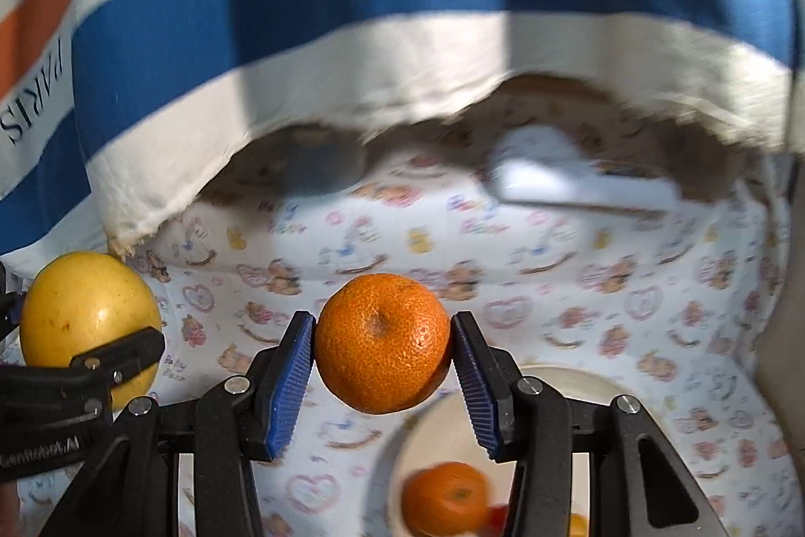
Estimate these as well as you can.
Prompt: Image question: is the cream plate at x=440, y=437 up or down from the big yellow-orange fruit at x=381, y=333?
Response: down

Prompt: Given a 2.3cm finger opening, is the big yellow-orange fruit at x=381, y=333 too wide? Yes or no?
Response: yes

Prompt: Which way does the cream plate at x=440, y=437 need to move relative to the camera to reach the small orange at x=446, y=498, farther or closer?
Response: closer

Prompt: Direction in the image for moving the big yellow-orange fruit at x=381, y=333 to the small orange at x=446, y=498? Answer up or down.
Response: down

